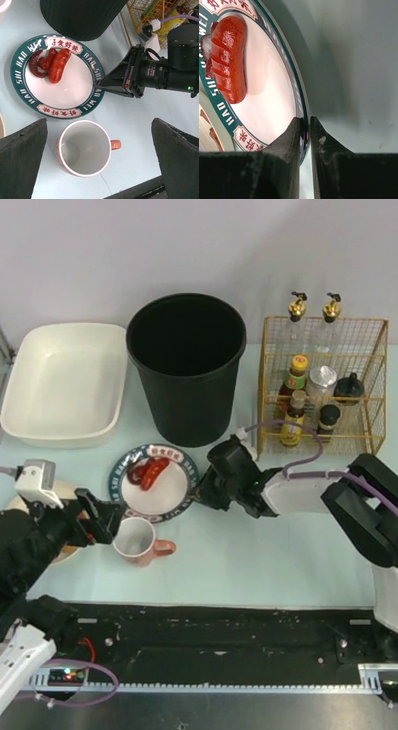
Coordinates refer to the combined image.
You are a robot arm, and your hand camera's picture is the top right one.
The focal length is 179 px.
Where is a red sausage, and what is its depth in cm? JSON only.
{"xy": [228, 58], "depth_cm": 16.2}
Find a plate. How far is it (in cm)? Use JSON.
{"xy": [268, 99], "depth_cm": 18.1}
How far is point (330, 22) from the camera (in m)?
0.108
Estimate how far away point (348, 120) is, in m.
0.128
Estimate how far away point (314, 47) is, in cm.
12.3
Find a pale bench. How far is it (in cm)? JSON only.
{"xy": [395, 70], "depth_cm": 9.4}
